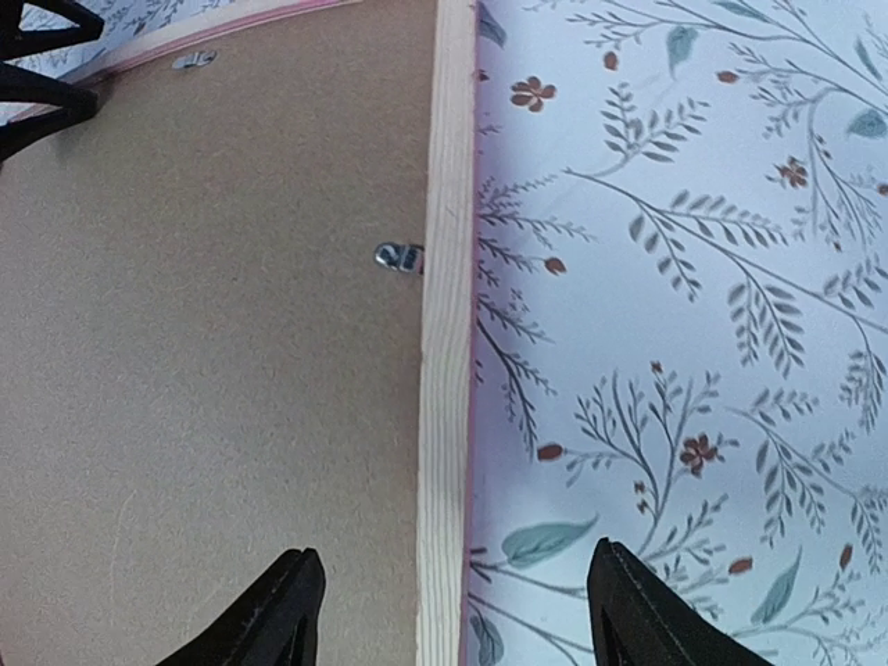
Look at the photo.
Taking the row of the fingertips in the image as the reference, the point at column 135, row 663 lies below it.
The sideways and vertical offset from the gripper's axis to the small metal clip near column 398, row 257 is 2 cm left and 4 cm up.
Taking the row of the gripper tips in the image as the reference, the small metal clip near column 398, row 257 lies above it.
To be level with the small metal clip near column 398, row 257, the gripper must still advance 9 cm.
